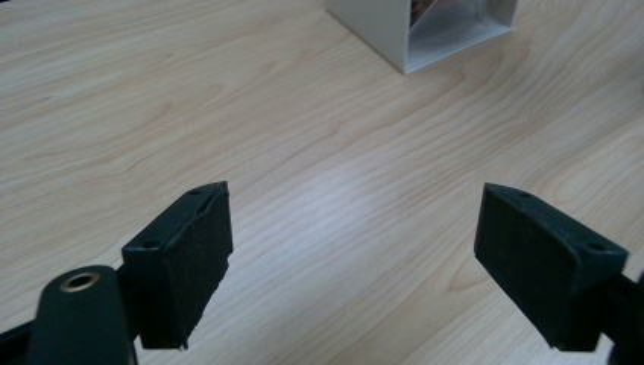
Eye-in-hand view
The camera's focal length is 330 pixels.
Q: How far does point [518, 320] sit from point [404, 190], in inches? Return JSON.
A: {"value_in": 4}
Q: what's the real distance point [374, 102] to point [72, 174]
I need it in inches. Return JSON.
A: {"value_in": 9}
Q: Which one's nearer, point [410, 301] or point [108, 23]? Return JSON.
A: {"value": "point [410, 301]"}
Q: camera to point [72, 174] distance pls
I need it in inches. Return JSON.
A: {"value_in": 9}
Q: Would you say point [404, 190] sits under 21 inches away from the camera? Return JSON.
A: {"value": true}
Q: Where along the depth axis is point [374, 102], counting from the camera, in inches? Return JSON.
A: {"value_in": 10}
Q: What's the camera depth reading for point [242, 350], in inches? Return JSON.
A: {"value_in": 6}
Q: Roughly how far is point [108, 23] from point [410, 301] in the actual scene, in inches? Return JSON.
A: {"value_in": 14}
